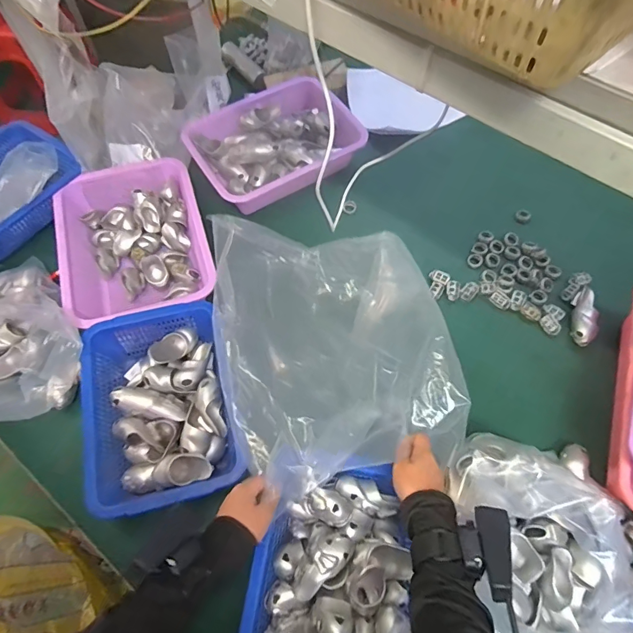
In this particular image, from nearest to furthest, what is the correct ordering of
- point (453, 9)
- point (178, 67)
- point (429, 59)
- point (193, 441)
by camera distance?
1. point (453, 9)
2. point (429, 59)
3. point (193, 441)
4. point (178, 67)

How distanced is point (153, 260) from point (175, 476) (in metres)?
0.353

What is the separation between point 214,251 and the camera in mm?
667

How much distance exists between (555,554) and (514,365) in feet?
0.960

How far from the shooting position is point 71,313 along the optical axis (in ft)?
1.996

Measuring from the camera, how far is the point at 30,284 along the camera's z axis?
2.190 feet

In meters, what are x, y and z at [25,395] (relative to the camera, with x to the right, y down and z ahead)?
(-0.399, 0.109, 0.583)

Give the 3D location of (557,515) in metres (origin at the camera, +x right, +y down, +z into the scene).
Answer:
(0.266, 0.219, 0.467)

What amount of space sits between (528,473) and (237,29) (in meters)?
1.091

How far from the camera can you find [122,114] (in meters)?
0.718

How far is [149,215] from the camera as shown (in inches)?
29.06

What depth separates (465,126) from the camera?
0.905 metres

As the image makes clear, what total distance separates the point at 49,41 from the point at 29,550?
910 mm

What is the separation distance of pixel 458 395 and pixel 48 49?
79.5 cm

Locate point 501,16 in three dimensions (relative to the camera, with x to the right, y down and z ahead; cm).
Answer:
(9.6, -15.5, 22.0)

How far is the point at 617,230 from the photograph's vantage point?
864 millimetres

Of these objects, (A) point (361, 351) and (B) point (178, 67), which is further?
(B) point (178, 67)

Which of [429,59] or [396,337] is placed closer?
[429,59]

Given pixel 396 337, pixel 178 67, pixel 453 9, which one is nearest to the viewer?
pixel 453 9

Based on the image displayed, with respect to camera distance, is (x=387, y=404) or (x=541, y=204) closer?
(x=387, y=404)

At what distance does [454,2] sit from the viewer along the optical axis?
9.09 inches

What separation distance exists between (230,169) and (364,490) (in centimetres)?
61.0

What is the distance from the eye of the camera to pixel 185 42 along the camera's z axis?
824mm
